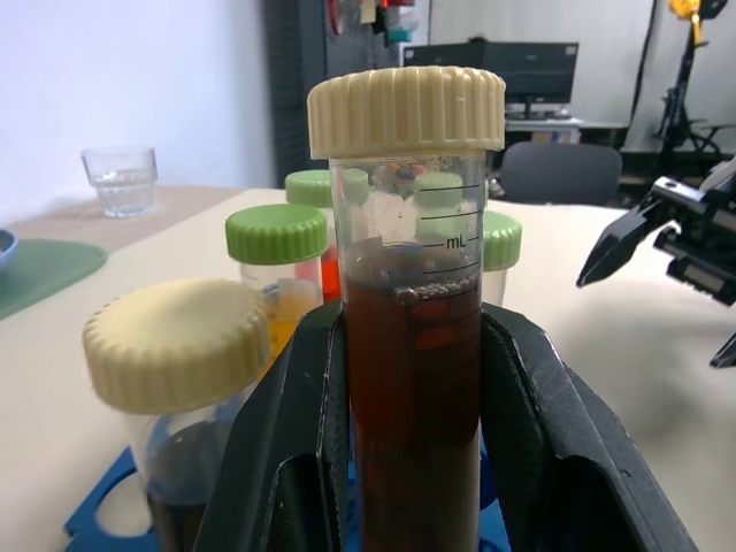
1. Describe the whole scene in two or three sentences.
A black gripper holds a clear capped tube of dark reddish-brown liquid above a light-coloured table. Other tubes with cream and green lids stand around it near a blue holder, and a clear cup sits further back. In the background are computer monitors, a dark chair and part of another robotic gripper on the right.
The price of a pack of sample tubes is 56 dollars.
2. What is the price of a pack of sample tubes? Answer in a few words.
56 dollars
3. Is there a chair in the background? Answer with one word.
Yes
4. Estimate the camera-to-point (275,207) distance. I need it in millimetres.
169 mm
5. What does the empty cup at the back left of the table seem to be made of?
Clear glass or plastic
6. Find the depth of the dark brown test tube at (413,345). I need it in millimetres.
77 mm
